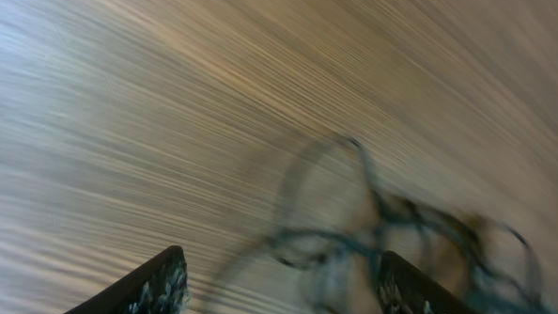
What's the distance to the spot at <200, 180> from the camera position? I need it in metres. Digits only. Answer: 0.199
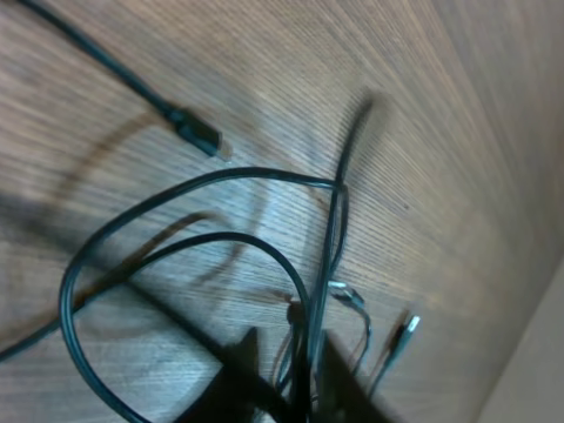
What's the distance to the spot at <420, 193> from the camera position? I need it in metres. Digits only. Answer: 0.256
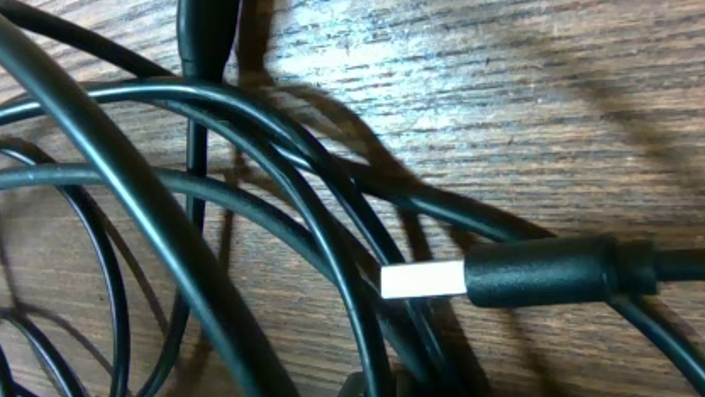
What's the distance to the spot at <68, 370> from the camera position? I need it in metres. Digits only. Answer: 0.159
